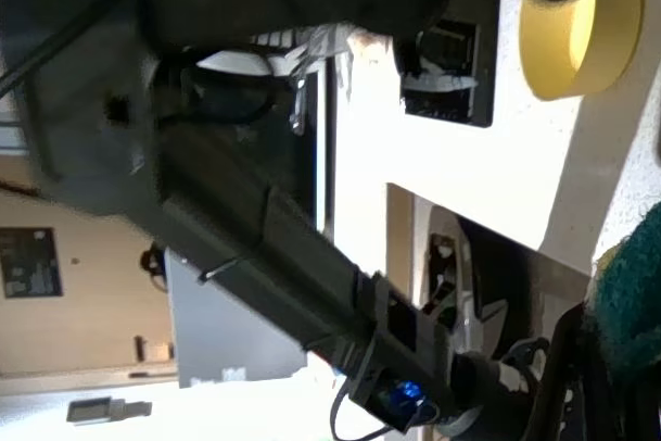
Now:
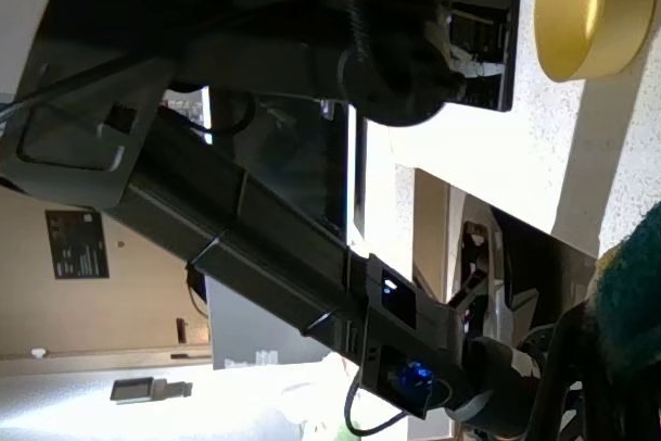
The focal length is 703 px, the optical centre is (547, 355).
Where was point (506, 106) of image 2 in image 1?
[485, 122]
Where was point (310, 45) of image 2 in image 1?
moved
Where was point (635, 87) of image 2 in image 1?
[621, 105]
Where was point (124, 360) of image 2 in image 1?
[80, 380]
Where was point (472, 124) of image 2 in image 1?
[449, 137]
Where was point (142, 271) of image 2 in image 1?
[99, 288]
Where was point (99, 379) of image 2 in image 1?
[53, 401]
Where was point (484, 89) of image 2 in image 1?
[463, 105]
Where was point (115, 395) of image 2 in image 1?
[71, 417]
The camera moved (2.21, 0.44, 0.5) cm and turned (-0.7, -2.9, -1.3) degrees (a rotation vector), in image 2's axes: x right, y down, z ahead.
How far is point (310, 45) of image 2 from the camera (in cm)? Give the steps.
Same point in image 1: it moved, so can't triangulate
Depth by eye ~ 36.7 cm
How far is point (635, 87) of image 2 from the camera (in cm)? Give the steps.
Same point in image 1: (621, 105)
Lens distortion: small
Without the rotation = (621, 105) rotated by (0.7, 2.9, 1.3) degrees = (663, 96)
Shift in x = 663 - 635 = 28 px
Pixels from centre = 663 - 547 = 116 px
Depth = (focal length * move right - pixels from centre * move ahead) / shift = (703 * 2.21 - 116 * 0.5) / 28 = (1553.63 - 58) / 28 = 1495.63 / 28 = 53.4 cm
